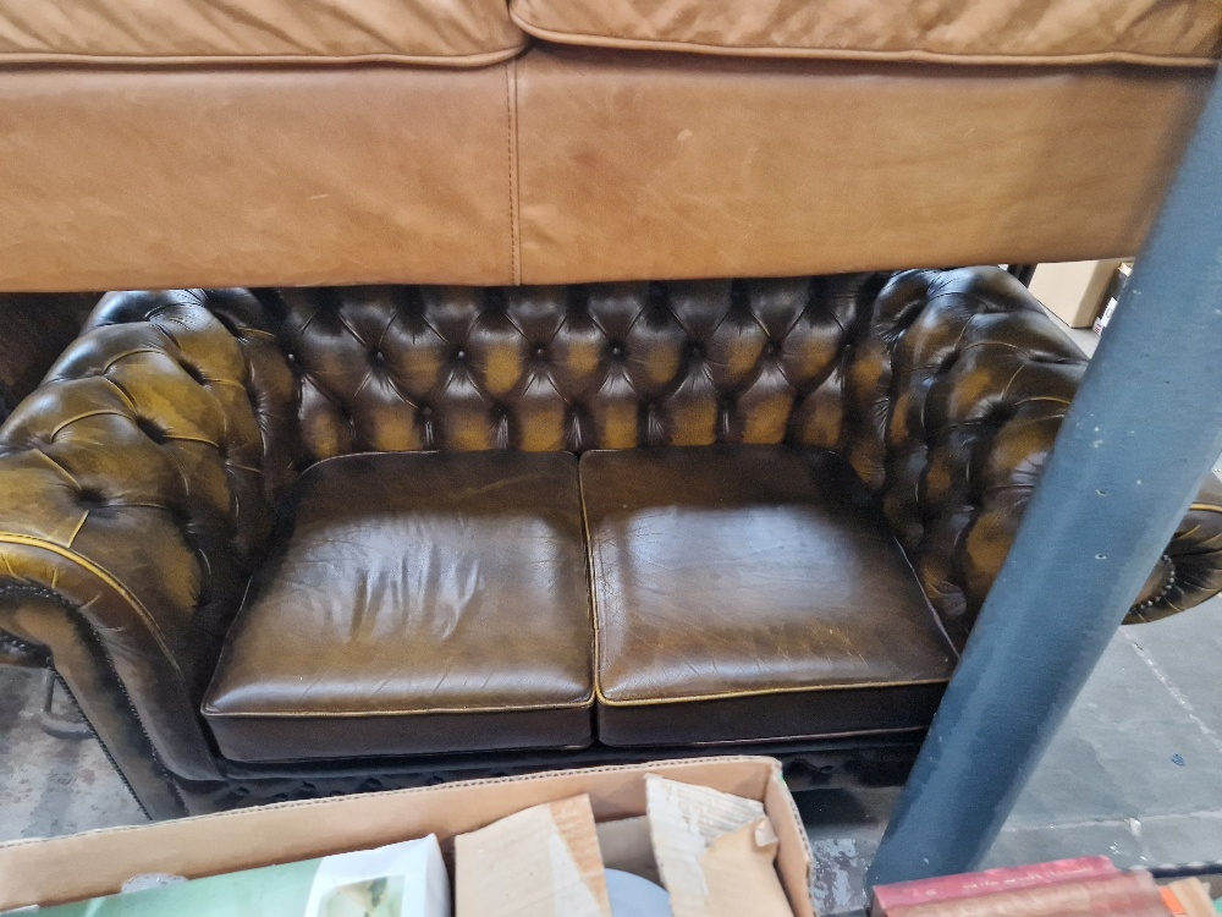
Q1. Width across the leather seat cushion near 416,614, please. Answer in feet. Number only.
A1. 1.8

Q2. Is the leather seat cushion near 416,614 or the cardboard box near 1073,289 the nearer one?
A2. leather seat cushion

